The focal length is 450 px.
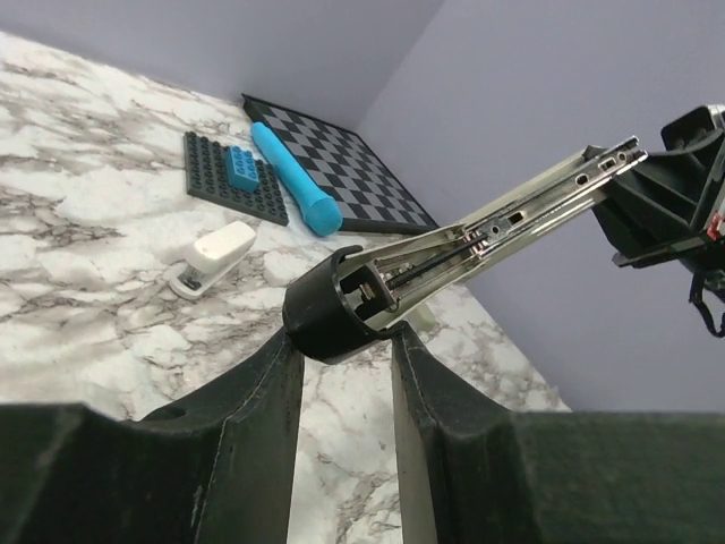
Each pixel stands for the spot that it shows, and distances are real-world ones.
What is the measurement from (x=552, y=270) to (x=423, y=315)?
0.35 m

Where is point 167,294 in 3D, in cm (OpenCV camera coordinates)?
(-17.0, 1.4, 37.8)

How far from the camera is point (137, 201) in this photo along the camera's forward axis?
436 mm

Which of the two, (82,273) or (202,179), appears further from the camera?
(202,179)

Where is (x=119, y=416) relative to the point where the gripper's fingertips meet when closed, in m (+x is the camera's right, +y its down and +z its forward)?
(-0.153, 0.071, 0.135)

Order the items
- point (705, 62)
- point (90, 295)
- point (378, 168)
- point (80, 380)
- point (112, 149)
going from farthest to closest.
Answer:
1. point (378, 168)
2. point (705, 62)
3. point (112, 149)
4. point (90, 295)
5. point (80, 380)

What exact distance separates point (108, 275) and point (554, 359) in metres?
0.69

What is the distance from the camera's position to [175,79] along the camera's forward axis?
0.67 m

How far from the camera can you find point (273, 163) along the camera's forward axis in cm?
64.5

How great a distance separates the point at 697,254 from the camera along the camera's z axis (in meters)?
0.29

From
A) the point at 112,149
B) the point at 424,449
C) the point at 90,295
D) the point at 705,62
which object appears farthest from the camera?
the point at 705,62

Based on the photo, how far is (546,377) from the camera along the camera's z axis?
770 millimetres

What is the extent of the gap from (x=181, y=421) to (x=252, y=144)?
663 mm

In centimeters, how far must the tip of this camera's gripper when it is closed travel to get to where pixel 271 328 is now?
29.0

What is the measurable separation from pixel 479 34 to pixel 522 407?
662 millimetres

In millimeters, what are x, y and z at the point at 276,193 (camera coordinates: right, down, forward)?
(-118, -112, 591)

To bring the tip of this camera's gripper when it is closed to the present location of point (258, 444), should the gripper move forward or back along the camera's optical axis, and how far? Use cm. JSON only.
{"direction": "back", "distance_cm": 6.5}

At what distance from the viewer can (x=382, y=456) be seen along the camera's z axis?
1.301 feet

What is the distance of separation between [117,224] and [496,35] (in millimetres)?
725

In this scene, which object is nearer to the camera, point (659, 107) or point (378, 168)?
point (659, 107)

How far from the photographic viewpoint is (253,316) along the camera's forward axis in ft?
1.38

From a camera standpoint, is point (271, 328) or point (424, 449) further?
point (271, 328)

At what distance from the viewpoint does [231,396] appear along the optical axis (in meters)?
0.09

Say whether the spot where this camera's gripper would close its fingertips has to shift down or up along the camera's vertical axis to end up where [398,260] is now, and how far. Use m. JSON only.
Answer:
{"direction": "up", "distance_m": 0.026}

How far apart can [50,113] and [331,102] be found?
542 mm

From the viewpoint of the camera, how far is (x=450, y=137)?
86.5 centimetres

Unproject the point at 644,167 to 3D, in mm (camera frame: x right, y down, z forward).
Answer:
(186, -74, 294)
